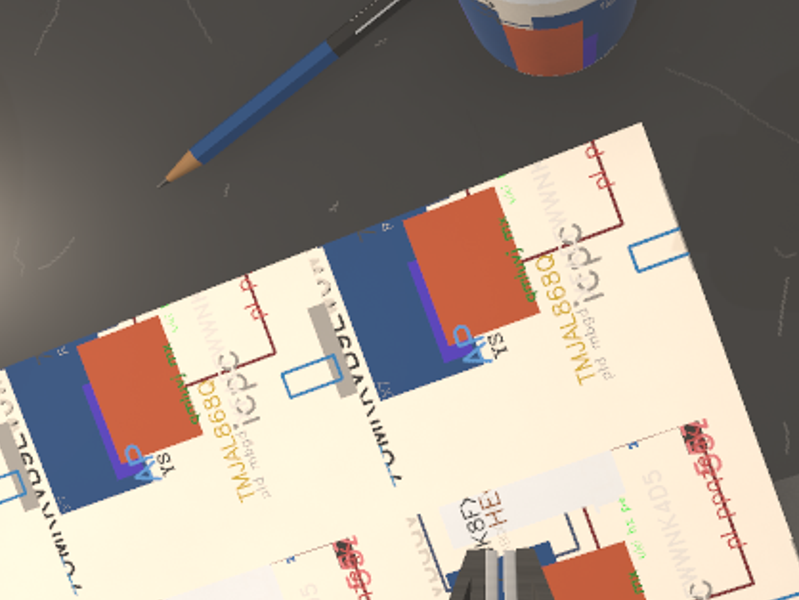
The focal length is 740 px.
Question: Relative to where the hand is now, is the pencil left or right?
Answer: left

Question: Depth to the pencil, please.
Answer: about 234mm

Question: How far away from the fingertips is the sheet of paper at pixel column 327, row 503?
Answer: about 127mm

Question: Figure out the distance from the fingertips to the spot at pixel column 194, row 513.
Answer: about 158mm

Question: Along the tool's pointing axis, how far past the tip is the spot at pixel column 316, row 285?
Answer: about 120mm

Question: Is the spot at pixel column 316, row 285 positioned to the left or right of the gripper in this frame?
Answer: left

